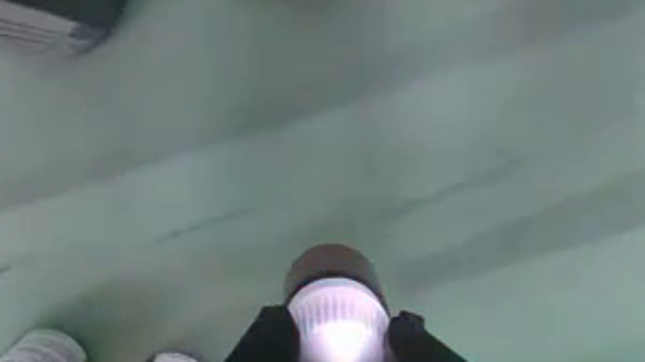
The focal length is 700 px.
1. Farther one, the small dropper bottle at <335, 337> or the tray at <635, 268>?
the tray
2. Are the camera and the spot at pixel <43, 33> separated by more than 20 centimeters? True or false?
false
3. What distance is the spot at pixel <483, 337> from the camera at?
15.4 centimeters
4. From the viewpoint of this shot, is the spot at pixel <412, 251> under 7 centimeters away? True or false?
false
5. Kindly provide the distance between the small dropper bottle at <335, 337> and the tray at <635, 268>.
9.0 centimeters
